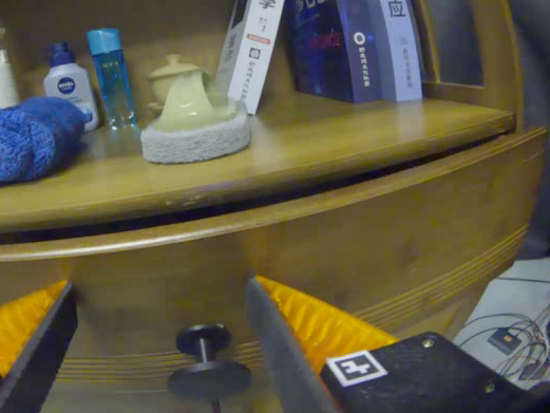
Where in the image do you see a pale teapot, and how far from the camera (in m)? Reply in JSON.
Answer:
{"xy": [187, 99], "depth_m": 0.207}

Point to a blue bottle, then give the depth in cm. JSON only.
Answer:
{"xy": [111, 77], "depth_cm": 35.4}

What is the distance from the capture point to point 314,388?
0.264 ft

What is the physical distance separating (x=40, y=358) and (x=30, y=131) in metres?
0.181

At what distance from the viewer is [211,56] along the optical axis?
1.503 ft

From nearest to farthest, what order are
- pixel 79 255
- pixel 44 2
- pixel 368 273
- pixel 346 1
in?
1. pixel 79 255
2. pixel 368 273
3. pixel 346 1
4. pixel 44 2

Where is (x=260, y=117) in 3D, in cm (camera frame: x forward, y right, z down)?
(32.0, -1.2, -9.6)

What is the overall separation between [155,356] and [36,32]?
513mm

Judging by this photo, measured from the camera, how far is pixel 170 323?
0.505ft

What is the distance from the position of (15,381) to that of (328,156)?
0.593ft

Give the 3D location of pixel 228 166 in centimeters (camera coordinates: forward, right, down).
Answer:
(19.2, -2.6, -2.6)

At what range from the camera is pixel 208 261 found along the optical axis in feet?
0.484

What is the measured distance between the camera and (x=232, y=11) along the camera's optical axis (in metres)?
0.427

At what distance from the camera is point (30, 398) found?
2.64 inches

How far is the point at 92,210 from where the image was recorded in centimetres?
15.3

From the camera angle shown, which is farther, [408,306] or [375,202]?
[408,306]

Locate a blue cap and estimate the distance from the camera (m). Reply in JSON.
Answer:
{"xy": [60, 55], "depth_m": 0.333}

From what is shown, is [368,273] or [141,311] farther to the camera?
[368,273]

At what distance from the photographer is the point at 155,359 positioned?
0.523ft

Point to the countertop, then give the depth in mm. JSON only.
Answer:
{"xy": [326, 147], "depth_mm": 207}
